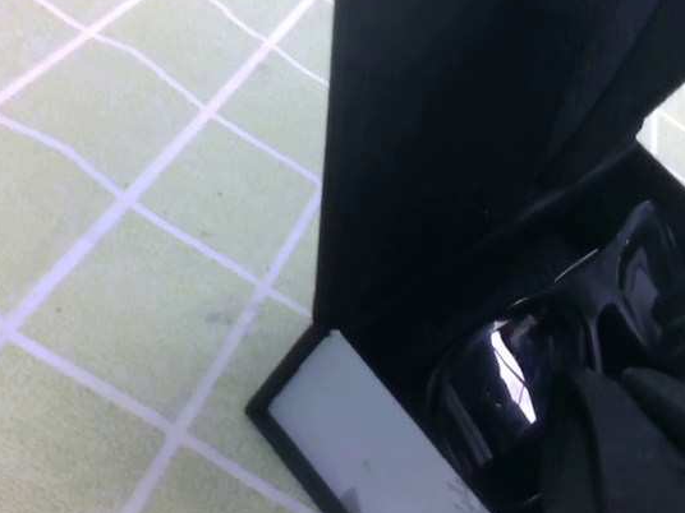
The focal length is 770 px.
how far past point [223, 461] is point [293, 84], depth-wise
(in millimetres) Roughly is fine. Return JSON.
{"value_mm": 93}
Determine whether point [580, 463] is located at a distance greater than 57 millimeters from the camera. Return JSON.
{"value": true}
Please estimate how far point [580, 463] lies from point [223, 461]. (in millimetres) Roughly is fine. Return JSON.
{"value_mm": 93}
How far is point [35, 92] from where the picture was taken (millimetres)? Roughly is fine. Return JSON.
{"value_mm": 196}
